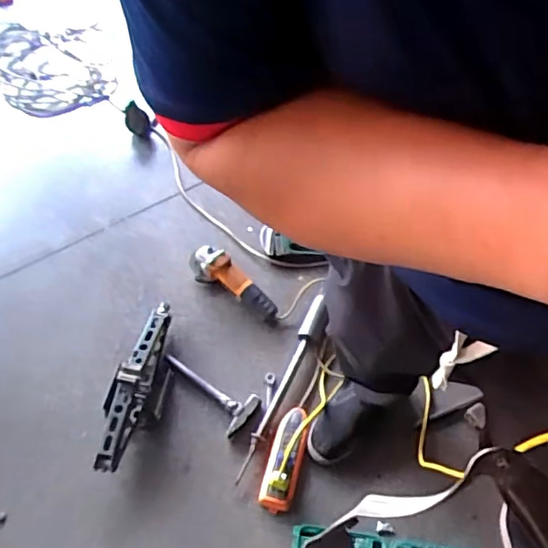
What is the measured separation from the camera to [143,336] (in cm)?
131.4

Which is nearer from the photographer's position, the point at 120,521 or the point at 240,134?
the point at 240,134

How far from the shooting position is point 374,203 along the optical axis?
26.2 centimetres

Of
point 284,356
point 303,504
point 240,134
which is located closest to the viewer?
point 240,134

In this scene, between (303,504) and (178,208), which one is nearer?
(303,504)

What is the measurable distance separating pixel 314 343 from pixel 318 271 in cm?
22.6

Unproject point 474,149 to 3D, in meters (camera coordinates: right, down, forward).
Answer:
(0.082, -0.051, 0.229)

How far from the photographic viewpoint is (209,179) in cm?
33.1

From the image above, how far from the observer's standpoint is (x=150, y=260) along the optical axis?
153.0cm

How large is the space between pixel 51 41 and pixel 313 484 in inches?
74.30

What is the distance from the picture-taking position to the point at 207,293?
1.460 metres

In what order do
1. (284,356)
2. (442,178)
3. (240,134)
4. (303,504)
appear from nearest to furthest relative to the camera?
(442,178), (240,134), (303,504), (284,356)

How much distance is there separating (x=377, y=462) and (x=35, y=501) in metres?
0.748

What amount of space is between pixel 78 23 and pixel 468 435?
2.013 m

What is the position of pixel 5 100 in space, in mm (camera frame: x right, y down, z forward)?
(-925, -596, 1994)

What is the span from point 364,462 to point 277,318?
1.384ft

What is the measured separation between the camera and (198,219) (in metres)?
1.586

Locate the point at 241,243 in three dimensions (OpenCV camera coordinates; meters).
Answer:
(-0.089, -0.081, 1.541)

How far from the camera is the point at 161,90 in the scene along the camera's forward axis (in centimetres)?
29.8

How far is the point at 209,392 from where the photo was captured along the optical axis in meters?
1.283

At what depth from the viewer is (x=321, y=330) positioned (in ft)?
4.540

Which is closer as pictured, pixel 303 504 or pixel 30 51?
pixel 303 504

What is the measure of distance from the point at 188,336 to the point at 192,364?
8.5cm
